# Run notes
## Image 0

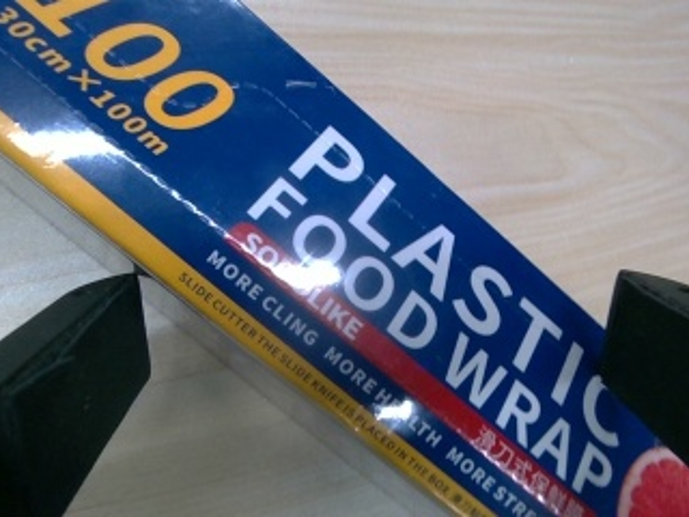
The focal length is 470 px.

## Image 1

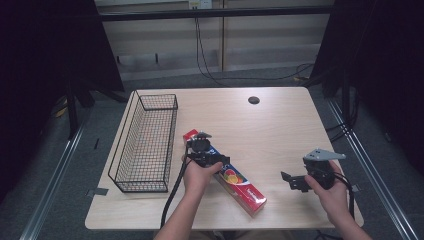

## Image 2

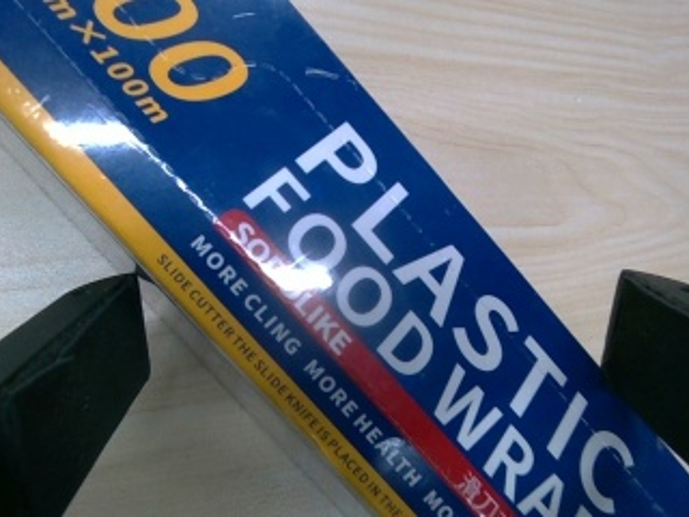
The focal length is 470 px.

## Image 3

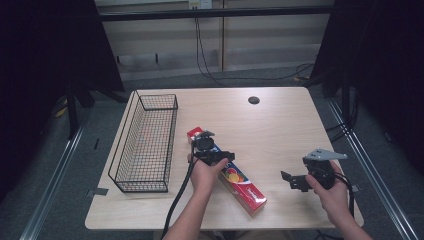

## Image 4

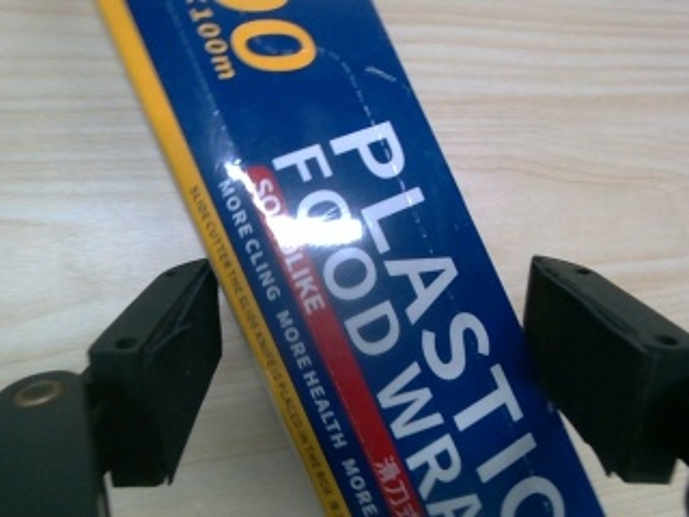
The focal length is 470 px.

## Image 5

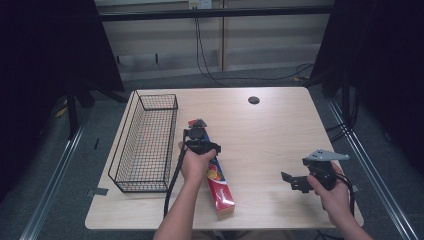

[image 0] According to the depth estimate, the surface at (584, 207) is 178 mm from the camera.
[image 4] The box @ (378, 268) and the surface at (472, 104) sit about 91 mm from each other.
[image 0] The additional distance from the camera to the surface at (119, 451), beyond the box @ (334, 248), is 30 mm.
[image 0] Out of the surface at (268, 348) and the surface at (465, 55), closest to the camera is the surface at (268, 348).
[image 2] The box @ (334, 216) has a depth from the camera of 79 mm.
